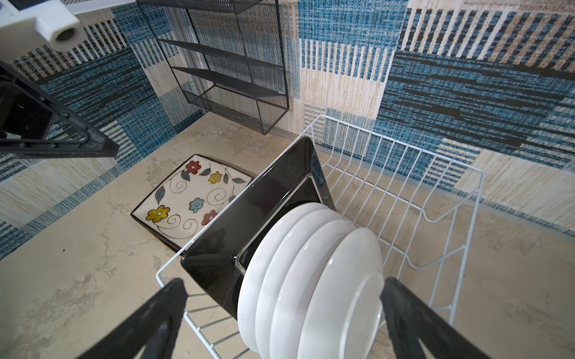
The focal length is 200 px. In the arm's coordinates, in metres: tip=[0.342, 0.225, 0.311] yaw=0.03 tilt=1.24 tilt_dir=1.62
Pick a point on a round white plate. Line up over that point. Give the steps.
Round white plate: pixel (264, 253)
Spot straight below the gripper: (293, 340)
Offset right in the image: about -0.026 m
Offset up in the image: about 0.068 m
Image right, in the arm's axes = (cos(yaw), sin(yaw)) = (cos(0.03), sin(0.03)) = (1.000, 0.030)
Image up, in the arm's axes = (-sin(yaw), cos(yaw)) = (-0.030, 1.000)
Move = offset right * image right + offset up * image up = -0.026 * (1.000, 0.030) + 0.068 * (-0.030, 1.000) = (-0.028, 0.067) m
New position = tip + move = (0.342, 0.225) + (-0.028, 0.067) = (0.314, 0.292) m
Distance to move = sqrt((-0.028)^2 + 0.067^2) = 0.073 m
Lined up before moving (within 0.02 m)? 0.073 >= 0.02, so no
